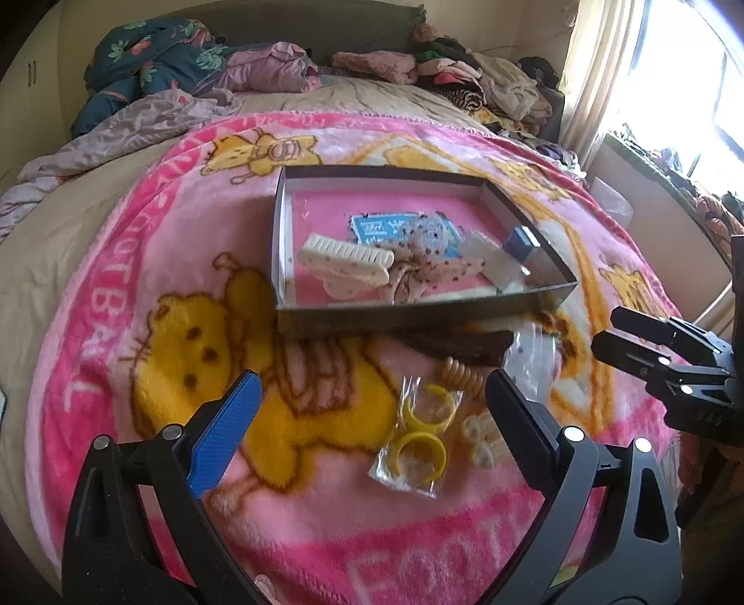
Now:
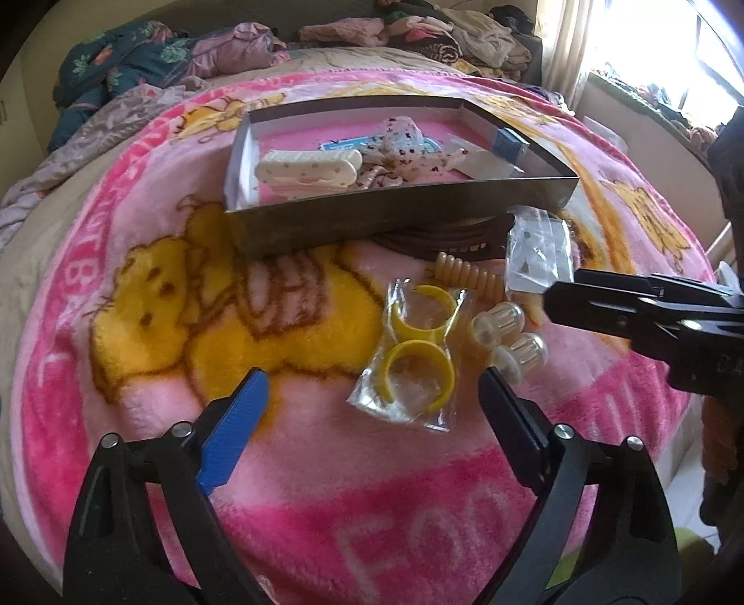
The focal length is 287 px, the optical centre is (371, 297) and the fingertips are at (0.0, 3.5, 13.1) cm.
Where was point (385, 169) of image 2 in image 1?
[411, 266]
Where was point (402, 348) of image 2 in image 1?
[411, 438]
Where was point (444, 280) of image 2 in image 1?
[448, 381]
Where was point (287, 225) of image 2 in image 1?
[326, 322]
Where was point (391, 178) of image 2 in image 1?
[416, 280]
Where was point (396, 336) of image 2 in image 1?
[406, 426]
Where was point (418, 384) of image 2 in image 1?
[419, 465]
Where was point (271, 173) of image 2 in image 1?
[312, 260]
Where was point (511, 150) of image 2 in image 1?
[523, 251]
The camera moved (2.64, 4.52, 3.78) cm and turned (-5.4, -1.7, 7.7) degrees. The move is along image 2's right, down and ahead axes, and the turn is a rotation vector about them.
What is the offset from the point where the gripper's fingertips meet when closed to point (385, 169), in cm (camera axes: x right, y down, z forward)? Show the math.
In image 1: (411, 266)
Lens distortion: too large to triangulate
Depth by eye ~ 20.2 cm
Right of the camera ~ 1.0 cm
Down from the camera ~ -9.7 cm
From the fingertips = (right, down, depth) - fingertips = (1.0, -9.7, 20.2) - (0.0, 3.5, 13.1) = (1.0, -13.2, 7.1) cm
Would the fingertips close on that exact spot? no
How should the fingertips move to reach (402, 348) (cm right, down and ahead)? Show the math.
In image 1: (411, 438)
Lens distortion: too large to triangulate
Depth by eye ~ 13.6 cm
Right of the camera = (x - centre x) * depth / focal length = (402 - 371) * 13.6 / 287 = 1.5 cm
Down from the camera = (y - centre y) * depth / focal length = (348 - 297) * 13.6 / 287 = 2.4 cm
From the fingertips = (right, down, depth) - fingertips = (1.5, 2.4, 13.6) - (0.0, 3.5, 13.1) = (1.5, -1.1, 0.5) cm
Would the fingertips close on that exact spot? maybe
